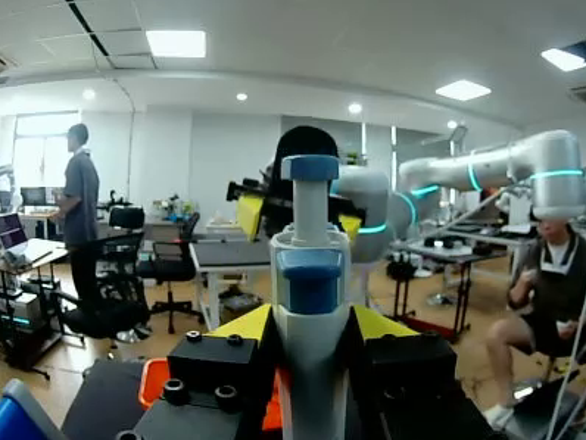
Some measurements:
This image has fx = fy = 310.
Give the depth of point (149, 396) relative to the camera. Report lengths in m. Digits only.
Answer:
0.44
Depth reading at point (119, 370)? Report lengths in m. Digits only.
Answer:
0.59
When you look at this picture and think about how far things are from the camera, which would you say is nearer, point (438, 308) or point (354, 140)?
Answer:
point (438, 308)
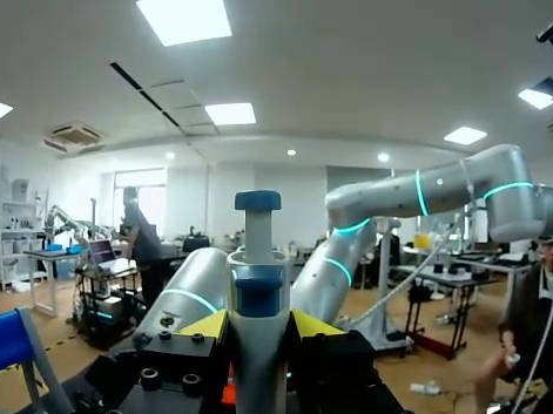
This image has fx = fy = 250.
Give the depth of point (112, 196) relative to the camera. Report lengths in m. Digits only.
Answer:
5.22
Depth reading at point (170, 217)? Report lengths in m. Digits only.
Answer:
5.19
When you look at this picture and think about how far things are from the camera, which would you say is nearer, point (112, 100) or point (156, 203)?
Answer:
point (112, 100)
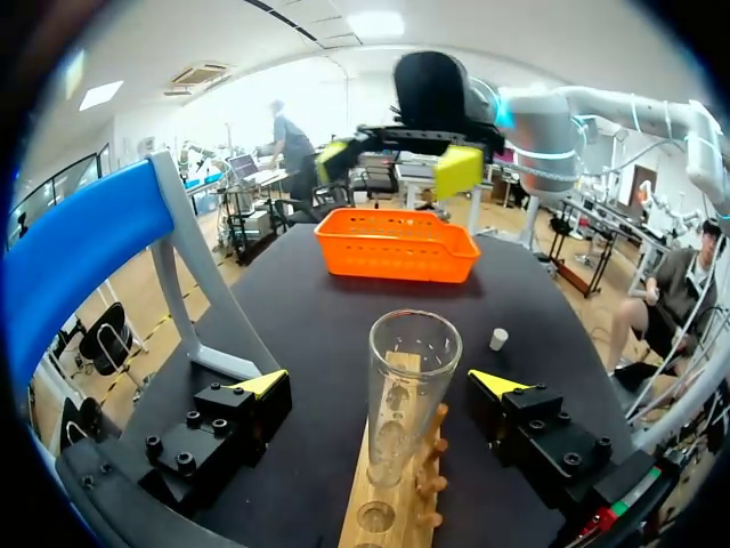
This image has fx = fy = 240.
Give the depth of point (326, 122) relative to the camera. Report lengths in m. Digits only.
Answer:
4.18
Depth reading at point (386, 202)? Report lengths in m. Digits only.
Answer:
3.27
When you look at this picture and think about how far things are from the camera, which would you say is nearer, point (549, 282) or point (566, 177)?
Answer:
point (566, 177)
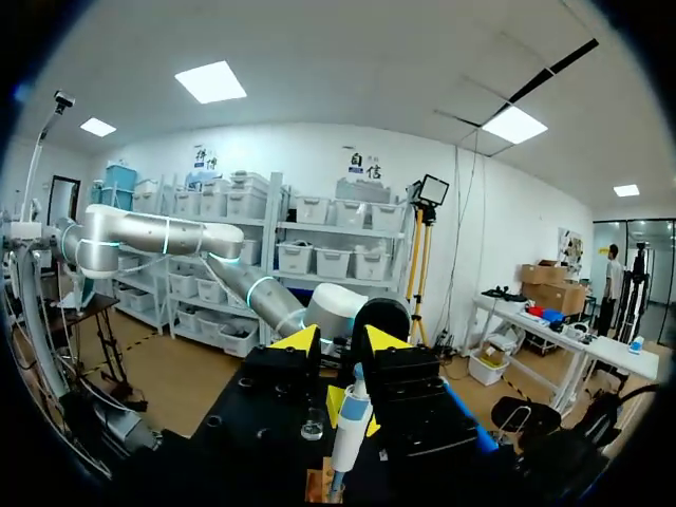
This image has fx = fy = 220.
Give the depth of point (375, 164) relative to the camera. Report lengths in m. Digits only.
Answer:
2.39
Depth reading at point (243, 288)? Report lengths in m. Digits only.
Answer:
0.51
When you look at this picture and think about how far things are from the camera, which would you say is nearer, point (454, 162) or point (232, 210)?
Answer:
point (232, 210)
